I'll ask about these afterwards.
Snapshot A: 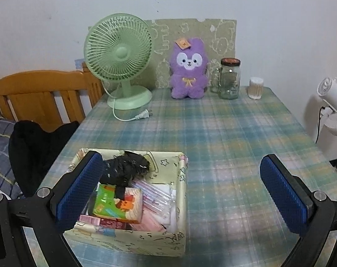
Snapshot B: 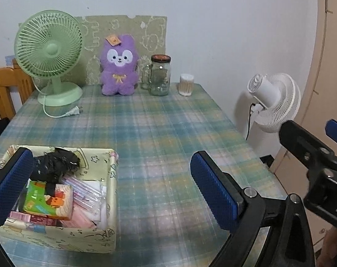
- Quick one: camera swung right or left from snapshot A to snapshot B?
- Right
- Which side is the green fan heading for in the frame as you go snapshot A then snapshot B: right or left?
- Left
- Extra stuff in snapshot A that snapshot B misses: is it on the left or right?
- Left
